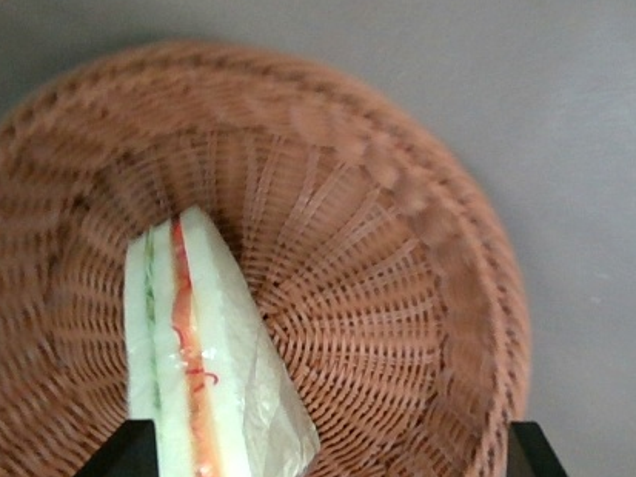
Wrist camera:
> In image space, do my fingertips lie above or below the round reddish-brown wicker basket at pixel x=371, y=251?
below
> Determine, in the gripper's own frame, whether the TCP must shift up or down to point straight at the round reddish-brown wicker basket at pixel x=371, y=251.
up
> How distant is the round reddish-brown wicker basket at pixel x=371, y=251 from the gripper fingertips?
15 centimeters
